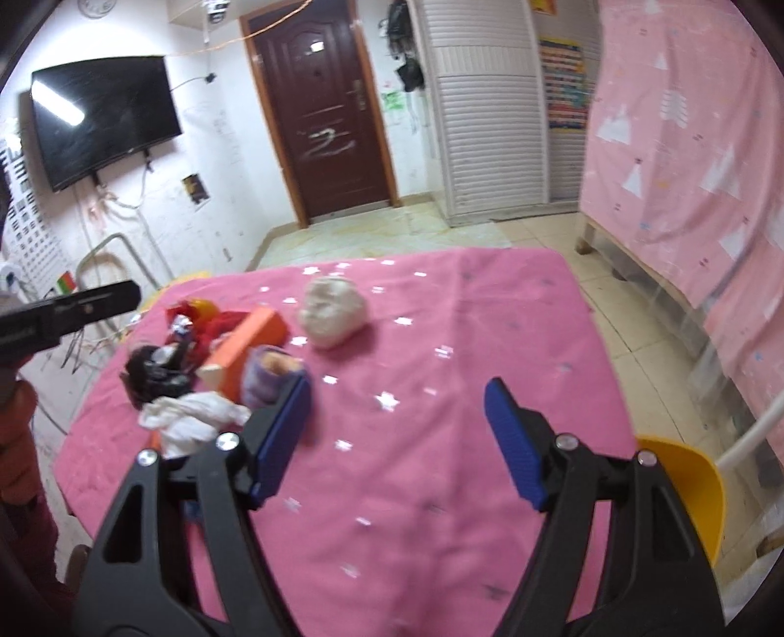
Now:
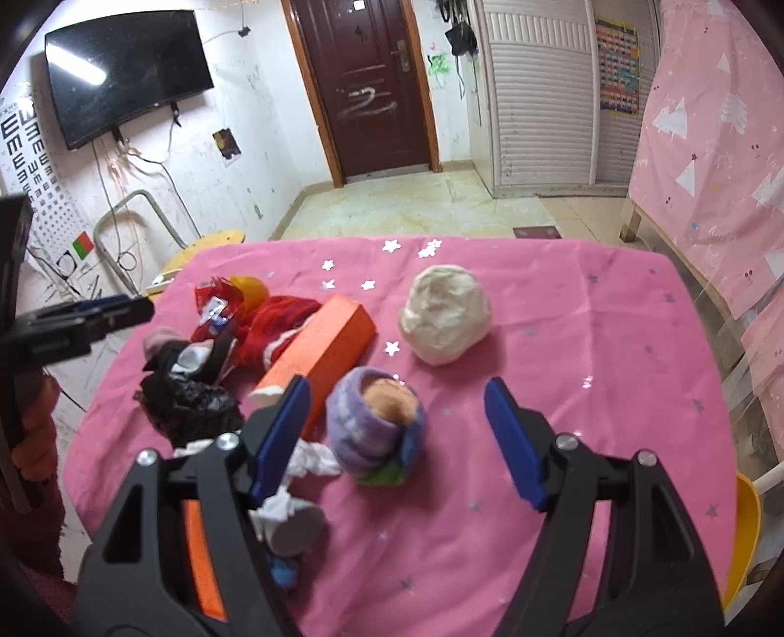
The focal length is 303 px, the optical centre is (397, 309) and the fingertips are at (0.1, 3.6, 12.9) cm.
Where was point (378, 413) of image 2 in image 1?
[266, 367]
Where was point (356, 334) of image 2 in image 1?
[273, 331]
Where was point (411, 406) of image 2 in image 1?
[292, 366]
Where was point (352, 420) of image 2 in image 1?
[252, 375]
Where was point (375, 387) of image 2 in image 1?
[269, 354]
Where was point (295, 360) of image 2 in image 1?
[228, 348]
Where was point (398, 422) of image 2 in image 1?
[280, 373]
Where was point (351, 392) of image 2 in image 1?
[253, 357]
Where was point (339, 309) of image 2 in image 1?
[260, 314]
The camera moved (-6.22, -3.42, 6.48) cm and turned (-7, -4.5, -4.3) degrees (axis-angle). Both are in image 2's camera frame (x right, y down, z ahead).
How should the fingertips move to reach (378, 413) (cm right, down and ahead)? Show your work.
Match in image 1: (266, 367)
Lens distortion: small
With the camera's turn undone = (266, 367) rotated by (7, 4.5, 4.3) degrees = (293, 320)
Shift in y = 320 − 413 = -93 px
Pixels from centre = 320 − 309 = 11 px
Depth = (focal length × move down − pixels from centre × move ahead) ÷ shift = (303 × (-3.42) − 11 × 6.48) ÷ (-93) = (-1036.26 − 71.28) ÷ (-93) = -1107.54 ÷ (-93) = 11.9 cm
Right of the camera ≈ -0.8 cm
Down from the camera ≈ 4.3 cm
From the fingertips = (right, down, depth) − fingertips = (-0.8, 4.3, 11.9) − (0.1, 3.6, 12.9) = (-0.9, 0.7, -1.0) cm
Is that point where the fingertips would close? yes
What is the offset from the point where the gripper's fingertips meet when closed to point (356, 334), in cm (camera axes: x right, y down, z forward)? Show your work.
Match in image 1: (273, 331)
Lens distortion: too large to triangulate
Depth ≈ 18.9 cm
Right of the camera = (x − centre x) × depth ÷ focal length = (356 − 397) × 18.9 ÷ 303 = -2.6 cm
Down from the camera = (y − centre y) × depth ÷ focal length = (334 − 309) × 18.9 ÷ 303 = 1.6 cm
From the fingertips = (right, down, depth) − fingertips = (-2.6, 1.6, 18.9) − (0.1, 3.6, 12.9) = (-2.7, -2.0, 6.0) cm
Is that point where the fingertips would close? no
